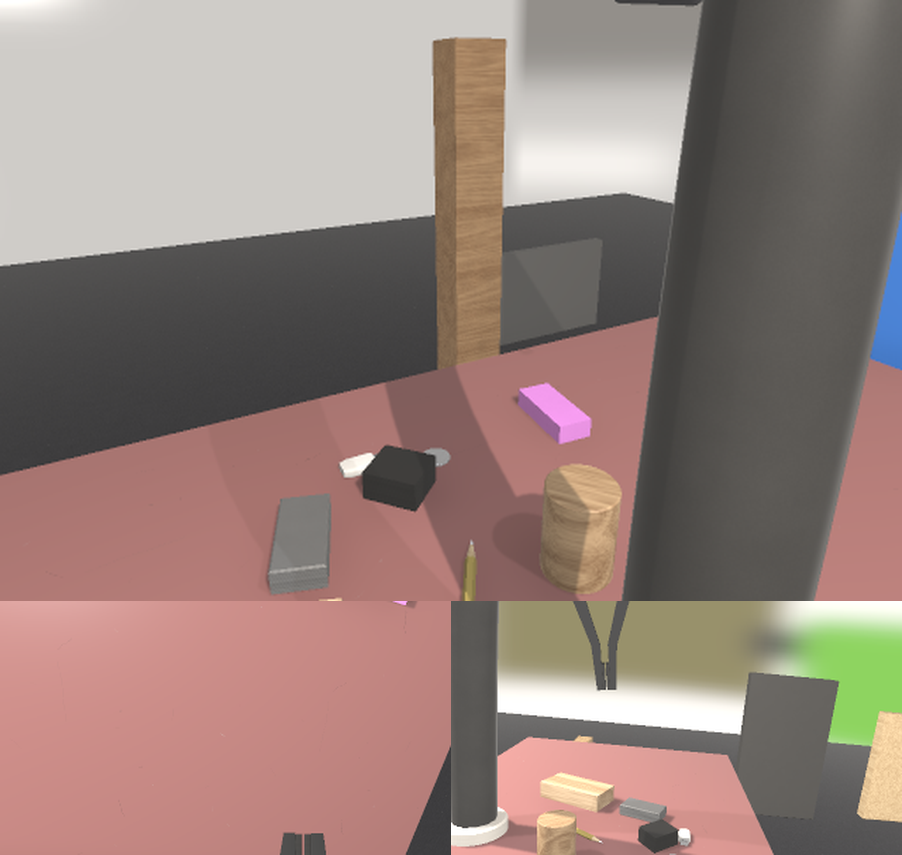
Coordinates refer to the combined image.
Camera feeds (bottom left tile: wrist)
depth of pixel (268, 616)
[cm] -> 34.0 centimetres
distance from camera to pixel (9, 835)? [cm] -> 49.1 centimetres
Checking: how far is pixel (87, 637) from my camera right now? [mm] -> 370 millimetres
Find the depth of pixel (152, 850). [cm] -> 48.9 centimetres
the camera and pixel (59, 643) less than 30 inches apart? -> yes
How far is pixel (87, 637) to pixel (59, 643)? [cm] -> 2.7 centimetres
